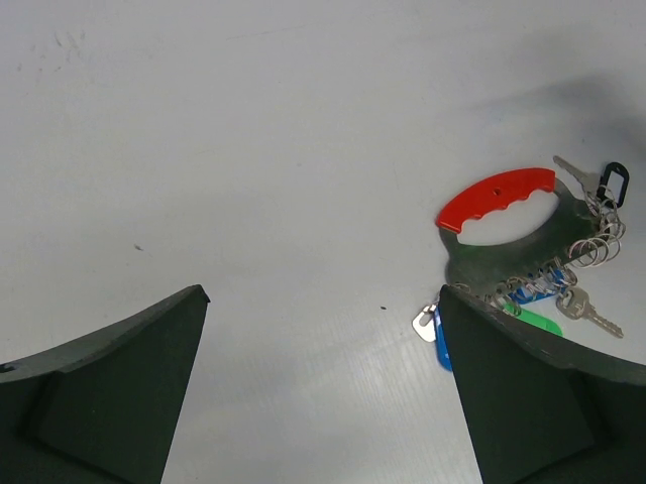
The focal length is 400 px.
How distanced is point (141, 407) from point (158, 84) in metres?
0.298

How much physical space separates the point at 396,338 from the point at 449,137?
0.580ft

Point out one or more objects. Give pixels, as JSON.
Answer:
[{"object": "red loop band", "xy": [498, 200]}]

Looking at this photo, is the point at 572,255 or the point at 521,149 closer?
the point at 572,255

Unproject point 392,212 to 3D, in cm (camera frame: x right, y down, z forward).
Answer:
(5.2, -2.8, 30.6)

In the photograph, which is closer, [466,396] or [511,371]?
[511,371]

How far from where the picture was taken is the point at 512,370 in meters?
0.093

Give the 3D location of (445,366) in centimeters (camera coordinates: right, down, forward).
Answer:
(8.3, 8.1, 27.0)

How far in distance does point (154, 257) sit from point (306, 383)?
0.136 meters

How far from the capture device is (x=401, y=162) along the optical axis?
0.321m

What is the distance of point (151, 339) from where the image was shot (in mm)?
105

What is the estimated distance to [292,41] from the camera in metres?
0.352

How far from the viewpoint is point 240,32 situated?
0.350m

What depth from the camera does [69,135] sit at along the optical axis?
299 millimetres

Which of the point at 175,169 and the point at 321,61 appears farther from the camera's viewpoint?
the point at 321,61

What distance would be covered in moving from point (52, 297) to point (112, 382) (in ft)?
0.718

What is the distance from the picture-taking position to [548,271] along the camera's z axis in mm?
301

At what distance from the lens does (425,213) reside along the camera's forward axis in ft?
1.012
